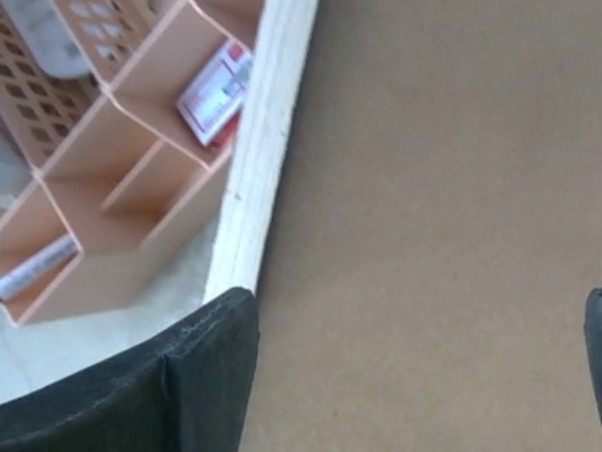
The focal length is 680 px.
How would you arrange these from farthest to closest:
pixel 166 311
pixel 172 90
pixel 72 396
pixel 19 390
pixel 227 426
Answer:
pixel 19 390, pixel 166 311, pixel 172 90, pixel 227 426, pixel 72 396

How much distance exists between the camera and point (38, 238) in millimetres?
504

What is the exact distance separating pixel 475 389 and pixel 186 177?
29.6cm

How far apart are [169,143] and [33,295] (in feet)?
0.475

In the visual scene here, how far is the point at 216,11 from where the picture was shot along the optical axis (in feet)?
1.342

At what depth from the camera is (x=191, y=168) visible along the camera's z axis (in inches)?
18.80

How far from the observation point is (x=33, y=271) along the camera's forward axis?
49.1 cm

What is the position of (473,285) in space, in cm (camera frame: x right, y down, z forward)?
(6.1, 2.1, 22.9)

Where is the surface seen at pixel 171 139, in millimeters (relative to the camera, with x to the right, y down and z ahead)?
(-79, -55, 449)

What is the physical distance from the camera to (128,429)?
90mm

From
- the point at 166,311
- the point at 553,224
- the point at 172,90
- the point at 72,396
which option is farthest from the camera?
the point at 166,311

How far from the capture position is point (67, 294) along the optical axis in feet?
1.593

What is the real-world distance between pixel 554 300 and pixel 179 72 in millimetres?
301

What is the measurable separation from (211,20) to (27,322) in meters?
0.237

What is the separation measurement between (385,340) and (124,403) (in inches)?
5.91

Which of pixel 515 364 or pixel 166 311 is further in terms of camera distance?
pixel 166 311

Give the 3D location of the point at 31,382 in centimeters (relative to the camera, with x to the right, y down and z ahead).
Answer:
(-22.4, 13.4, 62.1)

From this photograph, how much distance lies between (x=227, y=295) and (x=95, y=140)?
0.346m

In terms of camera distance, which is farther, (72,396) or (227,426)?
(227,426)

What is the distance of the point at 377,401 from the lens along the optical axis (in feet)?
0.772

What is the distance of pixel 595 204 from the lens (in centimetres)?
22.7

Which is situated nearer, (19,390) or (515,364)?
(515,364)

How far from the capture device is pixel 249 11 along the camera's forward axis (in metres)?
0.428
